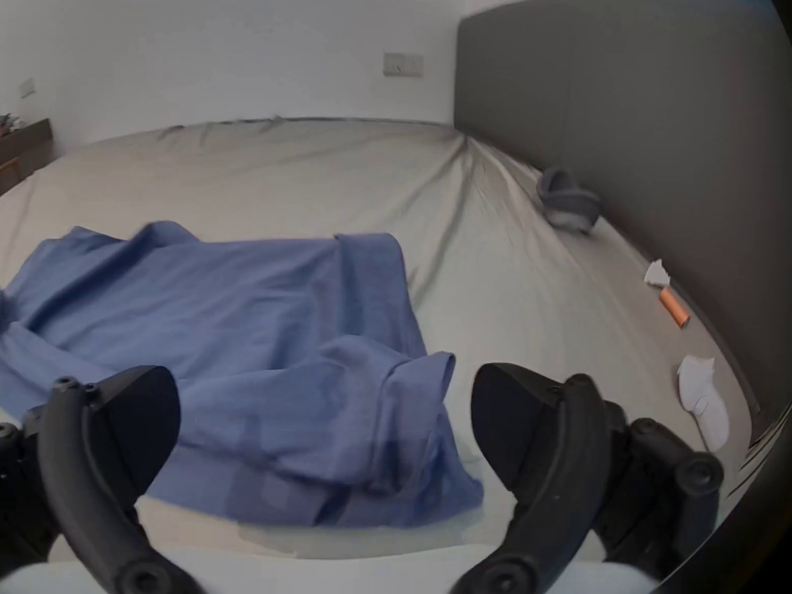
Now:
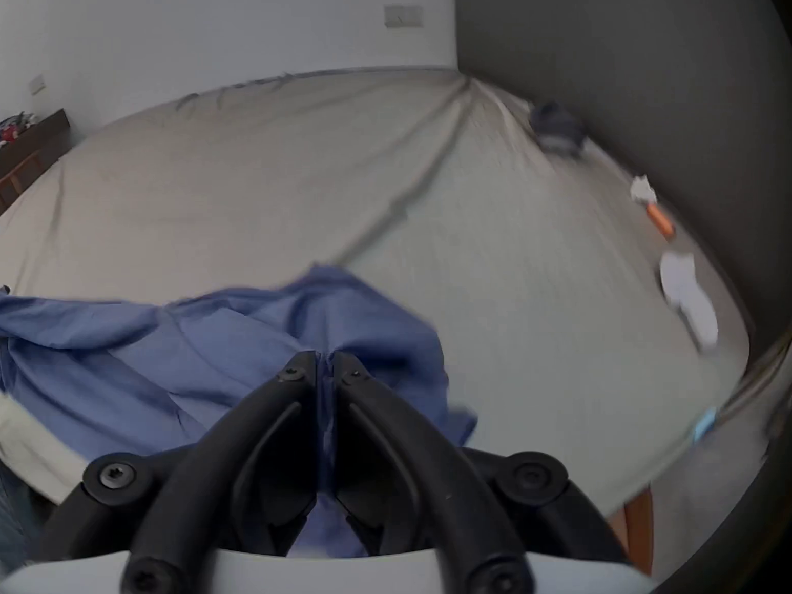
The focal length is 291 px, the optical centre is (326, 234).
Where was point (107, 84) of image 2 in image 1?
[94, 101]
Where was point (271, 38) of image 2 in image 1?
[266, 77]
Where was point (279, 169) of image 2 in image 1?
[254, 232]
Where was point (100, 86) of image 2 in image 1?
[87, 103]
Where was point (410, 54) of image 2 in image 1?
[406, 106]
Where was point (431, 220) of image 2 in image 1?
[436, 321]
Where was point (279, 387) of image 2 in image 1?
on the gripper
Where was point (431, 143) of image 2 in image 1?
[433, 213]
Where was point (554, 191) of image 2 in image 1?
[570, 278]
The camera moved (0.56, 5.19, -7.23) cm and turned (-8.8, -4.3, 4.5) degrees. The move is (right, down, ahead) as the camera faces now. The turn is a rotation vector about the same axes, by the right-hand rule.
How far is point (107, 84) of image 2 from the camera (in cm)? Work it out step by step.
In image 1: (94, 101)
Lens distortion: too large to triangulate
Estimated depth ≈ 117.5 cm
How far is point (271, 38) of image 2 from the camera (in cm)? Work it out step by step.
In image 1: (266, 77)
Lens distortion: too large to triangulate
Estimated depth ≈ 111.3 cm
